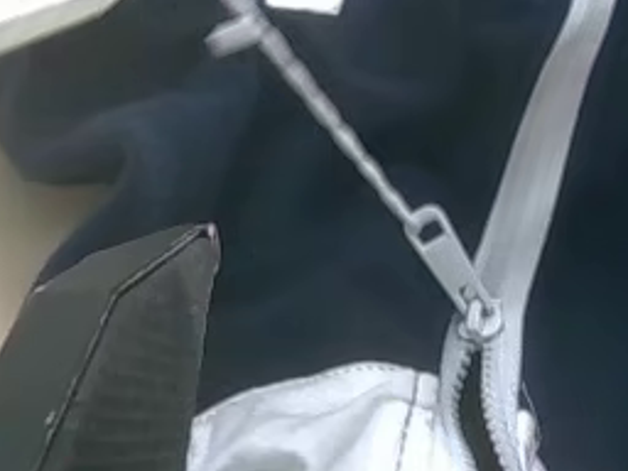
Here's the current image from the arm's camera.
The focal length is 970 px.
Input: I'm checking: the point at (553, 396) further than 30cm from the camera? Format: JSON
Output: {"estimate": false}
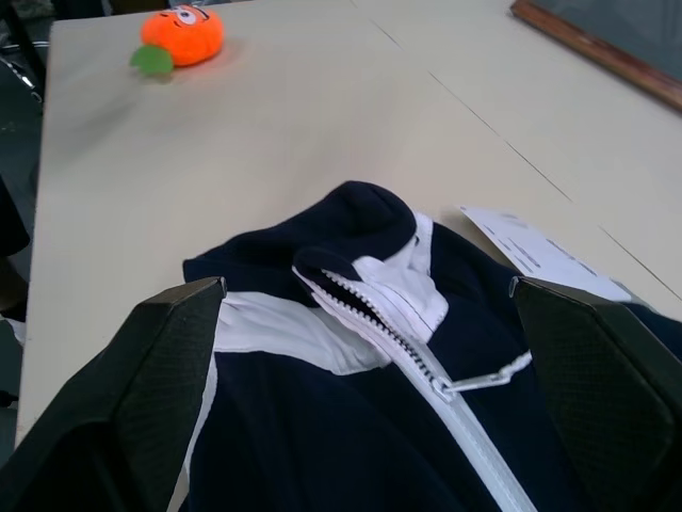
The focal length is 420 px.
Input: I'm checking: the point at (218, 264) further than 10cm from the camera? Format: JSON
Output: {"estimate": true}
